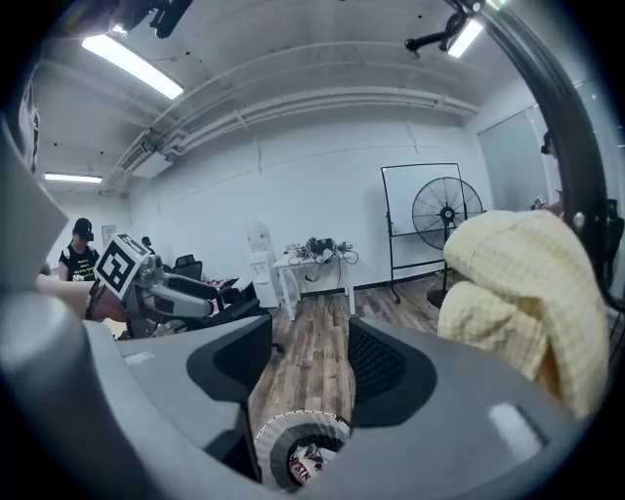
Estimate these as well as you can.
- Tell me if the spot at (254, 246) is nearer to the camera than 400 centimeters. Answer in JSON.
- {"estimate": true}
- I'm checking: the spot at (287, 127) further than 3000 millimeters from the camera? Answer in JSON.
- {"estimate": false}
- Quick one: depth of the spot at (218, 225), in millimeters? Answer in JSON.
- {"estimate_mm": 2207}
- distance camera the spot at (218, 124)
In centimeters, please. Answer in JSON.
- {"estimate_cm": 143.0}
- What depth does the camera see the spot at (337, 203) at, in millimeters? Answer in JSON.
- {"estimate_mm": 2003}
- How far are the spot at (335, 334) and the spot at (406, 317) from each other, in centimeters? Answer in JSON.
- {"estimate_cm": 78.7}
